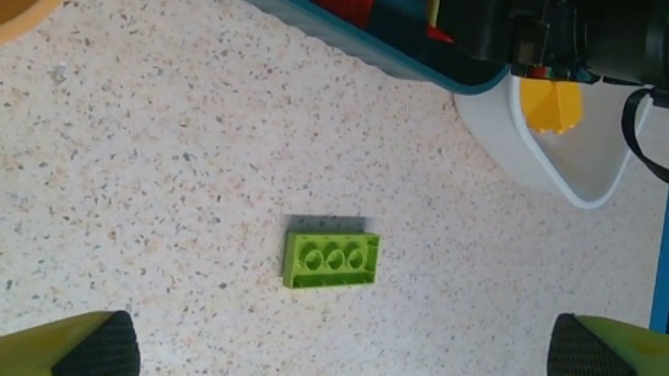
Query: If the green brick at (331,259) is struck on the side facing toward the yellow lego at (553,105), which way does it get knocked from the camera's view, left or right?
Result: Left.
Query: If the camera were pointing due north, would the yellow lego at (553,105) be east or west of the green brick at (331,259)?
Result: East.
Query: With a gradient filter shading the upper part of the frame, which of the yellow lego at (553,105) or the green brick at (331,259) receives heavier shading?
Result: The yellow lego.
